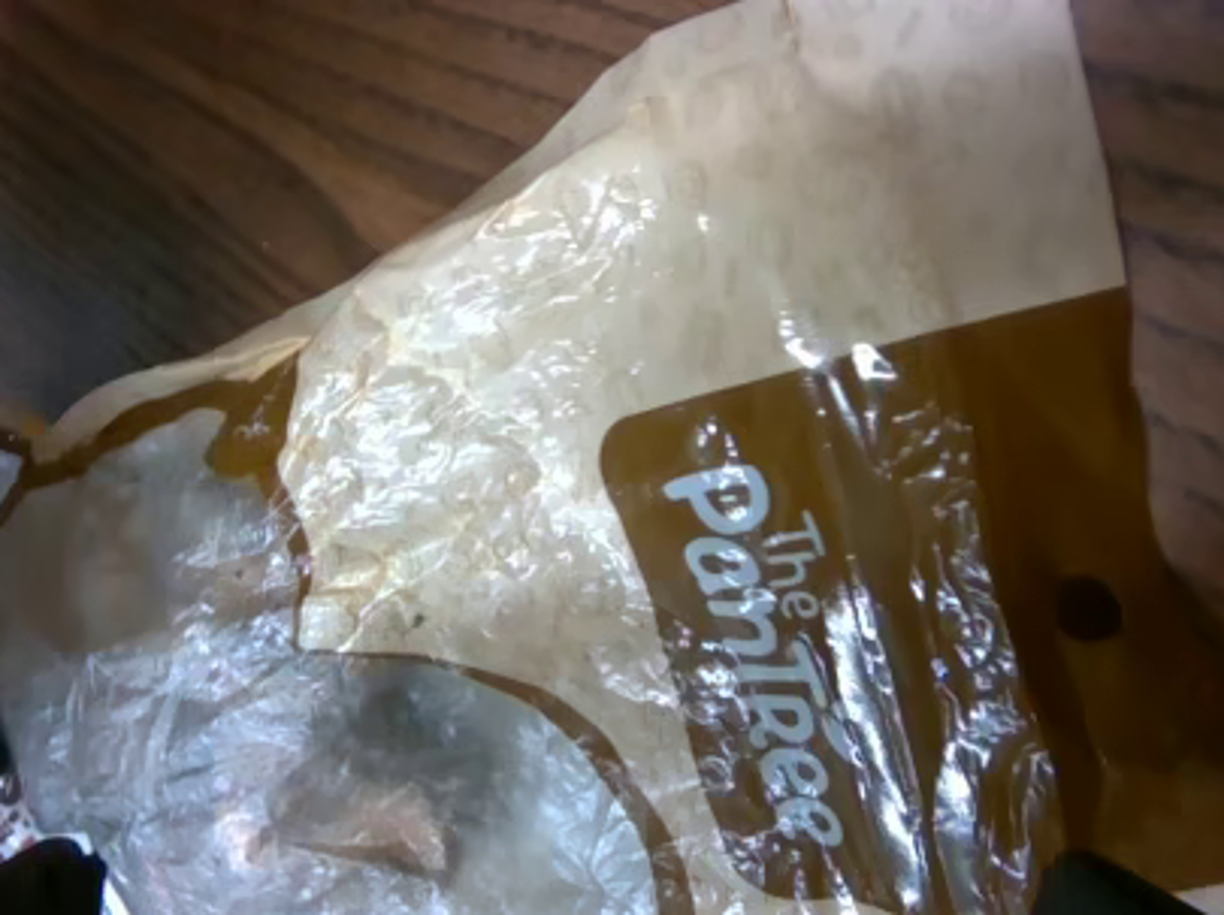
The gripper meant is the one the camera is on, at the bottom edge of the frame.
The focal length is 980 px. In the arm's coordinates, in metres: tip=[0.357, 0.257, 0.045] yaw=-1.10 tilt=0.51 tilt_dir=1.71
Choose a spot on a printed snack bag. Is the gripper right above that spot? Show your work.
Printed snack bag: pixel (578, 629)
Where the gripper would land: (735, 731)
Gap right in the image ~ -0.022 m
Gap up in the image ~ 0.011 m
Image right, in the arm's axes = (cos(yaw), sin(yaw)) = (cos(-1.10), sin(-1.10)) = (0.454, -0.891)
Image up, in the arm's axes = (-sin(yaw), cos(yaw)) = (0.891, 0.454)
Move = gap right * image right + gap up * image up = -0.022 * (0.454, -0.891) + 0.011 * (0.891, 0.454) = (0.000, 0.025) m
Goal = tip + move = (0.357, 0.257) + (0.000, 0.025) = (0.357, 0.282) m
Length of the move = sqrt(0.000**2 + 0.025**2) = 0.025 m
Lined up (within 0.02 m)? 0.025 >= 0.02, so no
